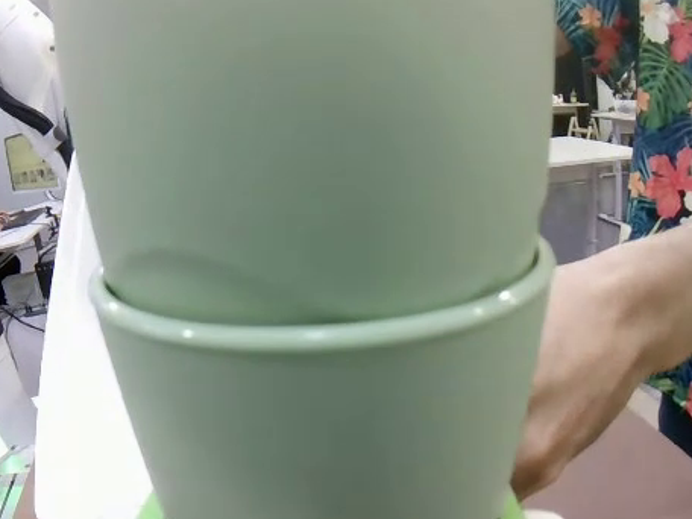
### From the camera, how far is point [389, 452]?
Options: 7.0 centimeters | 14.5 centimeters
7.0 centimeters

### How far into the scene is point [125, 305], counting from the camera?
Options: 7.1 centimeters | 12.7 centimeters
7.1 centimeters

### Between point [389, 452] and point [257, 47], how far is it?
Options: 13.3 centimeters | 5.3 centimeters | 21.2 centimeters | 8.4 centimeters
5.3 centimeters

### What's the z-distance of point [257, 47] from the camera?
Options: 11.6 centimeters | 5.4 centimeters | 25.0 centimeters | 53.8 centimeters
5.4 centimeters

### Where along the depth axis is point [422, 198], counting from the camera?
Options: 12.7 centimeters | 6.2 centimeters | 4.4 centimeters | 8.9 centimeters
6.2 centimeters

